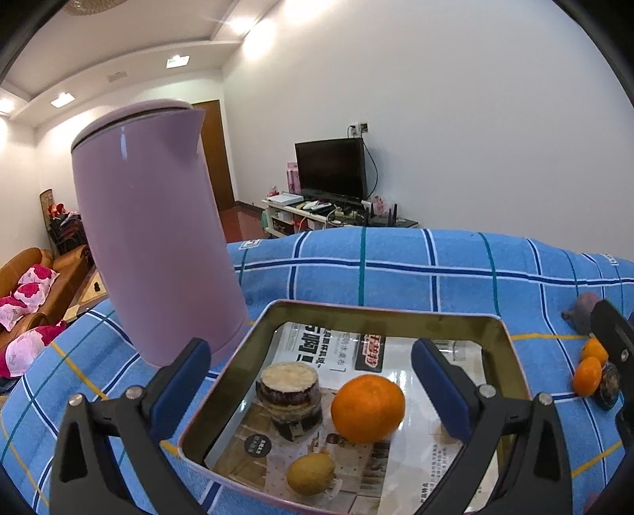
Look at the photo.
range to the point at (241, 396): 16 cm
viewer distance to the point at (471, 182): 103 cm
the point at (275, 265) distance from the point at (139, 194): 18 cm
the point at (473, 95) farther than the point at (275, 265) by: 50 cm
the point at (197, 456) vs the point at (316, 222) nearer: the point at (197, 456)
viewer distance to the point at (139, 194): 13 cm
